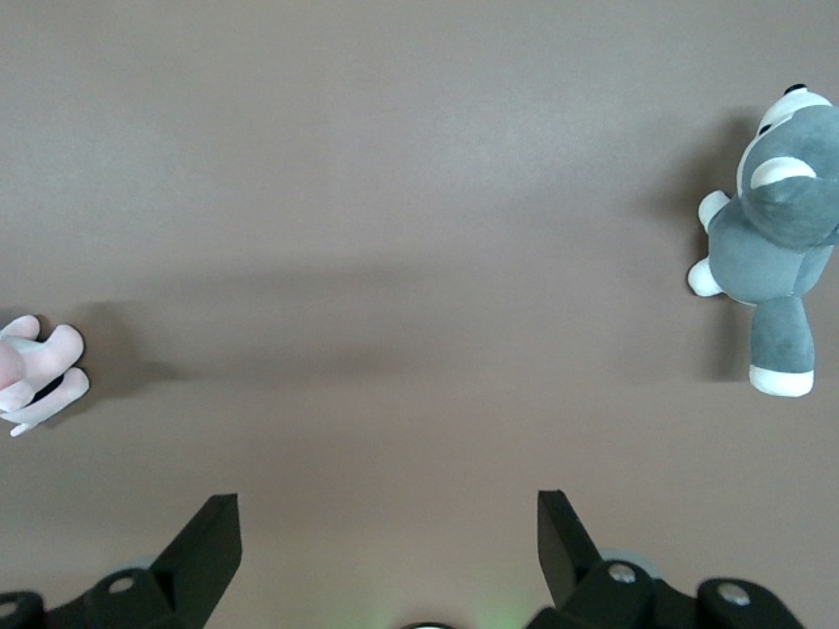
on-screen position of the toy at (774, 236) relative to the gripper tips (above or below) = above
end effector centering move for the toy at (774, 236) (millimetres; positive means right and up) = [319, 97]
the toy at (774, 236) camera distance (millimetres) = 438
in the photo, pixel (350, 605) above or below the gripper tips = below
